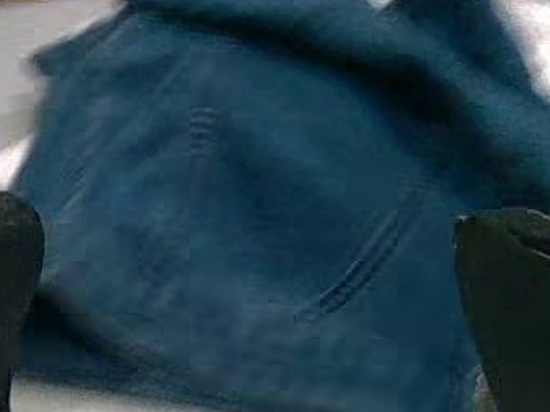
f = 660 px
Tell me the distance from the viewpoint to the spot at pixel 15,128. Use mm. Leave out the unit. 369
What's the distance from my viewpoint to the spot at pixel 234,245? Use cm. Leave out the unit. 25.9
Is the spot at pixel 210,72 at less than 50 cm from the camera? yep
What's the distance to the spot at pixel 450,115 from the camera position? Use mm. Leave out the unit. 275
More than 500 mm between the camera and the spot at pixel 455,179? nope
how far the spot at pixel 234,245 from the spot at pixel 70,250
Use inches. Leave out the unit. 2.5
